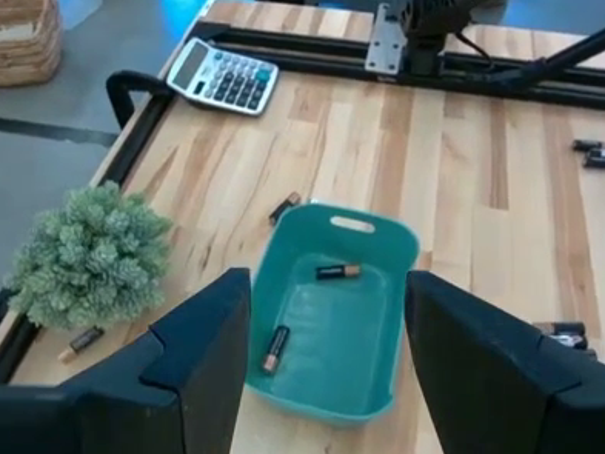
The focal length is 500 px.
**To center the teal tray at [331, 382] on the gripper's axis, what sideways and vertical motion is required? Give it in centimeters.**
3.3 cm right, then 27.3 cm down.

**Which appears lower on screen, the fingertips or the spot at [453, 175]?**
The fingertips.

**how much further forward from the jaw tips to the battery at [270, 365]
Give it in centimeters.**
~31.3 cm.

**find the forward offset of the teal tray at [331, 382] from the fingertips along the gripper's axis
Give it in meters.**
~0.306 m.

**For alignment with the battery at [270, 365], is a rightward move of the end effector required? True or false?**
False.

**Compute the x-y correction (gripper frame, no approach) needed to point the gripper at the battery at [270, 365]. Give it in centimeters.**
2.7 cm left, then 25.8 cm down.

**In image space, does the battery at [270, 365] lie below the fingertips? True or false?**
True.

